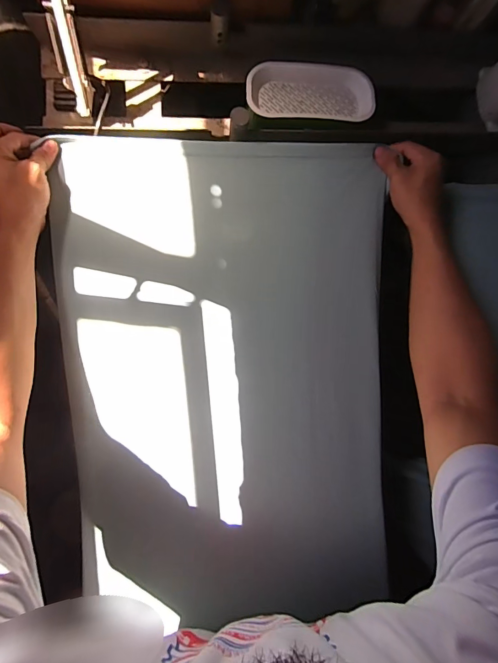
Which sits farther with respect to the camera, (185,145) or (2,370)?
(185,145)

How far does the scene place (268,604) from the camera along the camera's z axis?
1.544 ft

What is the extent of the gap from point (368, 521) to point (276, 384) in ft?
0.75

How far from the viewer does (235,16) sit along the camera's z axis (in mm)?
501

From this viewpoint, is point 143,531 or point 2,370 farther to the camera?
point 143,531

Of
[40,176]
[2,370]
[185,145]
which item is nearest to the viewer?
[2,370]

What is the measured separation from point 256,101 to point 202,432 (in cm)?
46.6

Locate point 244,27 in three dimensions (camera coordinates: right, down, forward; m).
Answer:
(-0.006, -0.436, 0.507)

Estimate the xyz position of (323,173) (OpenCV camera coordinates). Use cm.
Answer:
(10.3, -21.8, 49.0)

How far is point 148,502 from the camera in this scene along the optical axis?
18.57 inches

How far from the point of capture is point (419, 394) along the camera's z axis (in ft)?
1.42

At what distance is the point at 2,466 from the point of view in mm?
315

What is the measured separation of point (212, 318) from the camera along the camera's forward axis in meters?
0.48

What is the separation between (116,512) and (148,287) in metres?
0.30

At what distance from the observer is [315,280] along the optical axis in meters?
0.50

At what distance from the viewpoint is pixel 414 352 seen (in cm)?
45.0

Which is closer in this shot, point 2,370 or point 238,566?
point 2,370

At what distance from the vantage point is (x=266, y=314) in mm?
493

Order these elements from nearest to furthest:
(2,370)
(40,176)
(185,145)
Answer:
1. (2,370)
2. (40,176)
3. (185,145)

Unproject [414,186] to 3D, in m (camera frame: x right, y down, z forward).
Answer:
(0.213, -0.188, 0.458)

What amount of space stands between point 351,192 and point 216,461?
41.8 centimetres

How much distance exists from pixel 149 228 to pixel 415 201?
35.0 cm

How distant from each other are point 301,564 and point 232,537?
0.326ft
